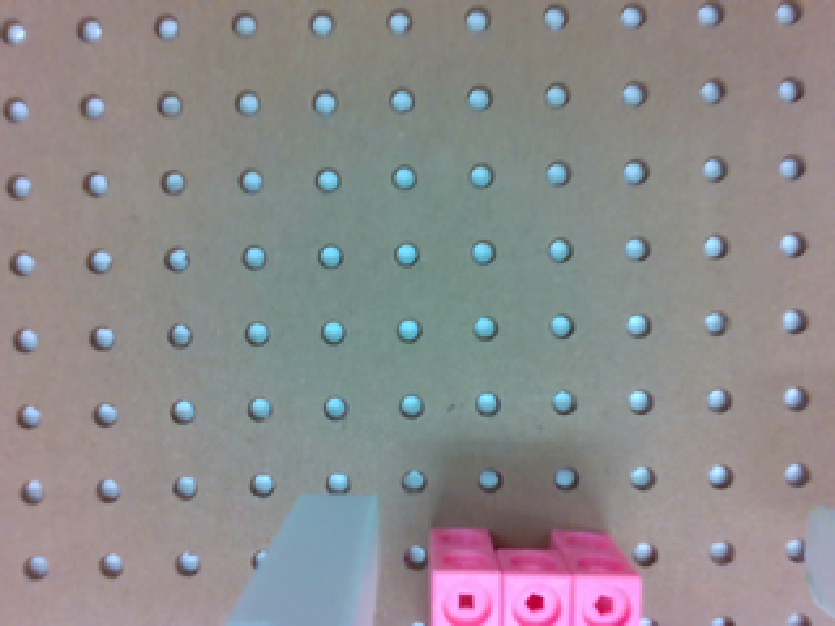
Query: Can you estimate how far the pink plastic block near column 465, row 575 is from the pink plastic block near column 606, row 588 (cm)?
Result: 4.0
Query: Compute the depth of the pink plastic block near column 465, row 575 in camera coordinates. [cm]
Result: 22.7
